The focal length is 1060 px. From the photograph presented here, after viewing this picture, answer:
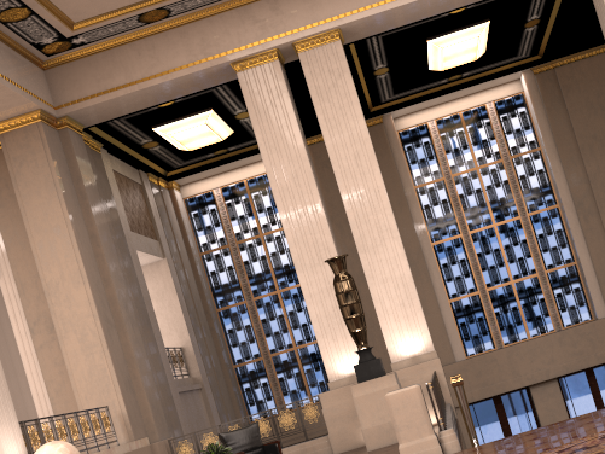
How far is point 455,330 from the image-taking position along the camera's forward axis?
75.4 ft

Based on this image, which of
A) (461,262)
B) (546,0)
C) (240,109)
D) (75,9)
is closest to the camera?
(75,9)

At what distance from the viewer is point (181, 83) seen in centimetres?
1753

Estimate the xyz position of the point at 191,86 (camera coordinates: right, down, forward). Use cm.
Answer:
(-179, -226, 1780)

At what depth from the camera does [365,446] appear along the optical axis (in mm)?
15955

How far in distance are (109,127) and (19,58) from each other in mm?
3030

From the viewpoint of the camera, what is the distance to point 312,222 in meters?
16.8

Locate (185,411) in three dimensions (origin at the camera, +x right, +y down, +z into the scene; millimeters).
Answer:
(-2189, 3447, 19850)

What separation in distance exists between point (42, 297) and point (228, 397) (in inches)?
277

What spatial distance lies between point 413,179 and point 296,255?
25.9 ft

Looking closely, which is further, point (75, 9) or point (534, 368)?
point (534, 368)

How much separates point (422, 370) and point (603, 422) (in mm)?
6433

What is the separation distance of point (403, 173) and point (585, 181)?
3.94 metres

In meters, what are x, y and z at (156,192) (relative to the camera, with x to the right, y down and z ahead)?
(-3.07, -0.70, 22.97)

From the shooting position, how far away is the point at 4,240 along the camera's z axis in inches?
686

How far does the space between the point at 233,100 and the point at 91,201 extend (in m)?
3.76

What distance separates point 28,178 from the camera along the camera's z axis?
16.7 metres

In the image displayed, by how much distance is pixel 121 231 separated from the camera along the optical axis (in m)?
19.2

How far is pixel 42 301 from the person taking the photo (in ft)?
56.6

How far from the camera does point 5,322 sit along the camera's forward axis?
24984mm

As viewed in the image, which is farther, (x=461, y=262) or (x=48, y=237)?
(x=461, y=262)

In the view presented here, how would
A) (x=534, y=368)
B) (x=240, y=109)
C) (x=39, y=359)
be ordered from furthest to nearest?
(x=534, y=368) → (x=240, y=109) → (x=39, y=359)
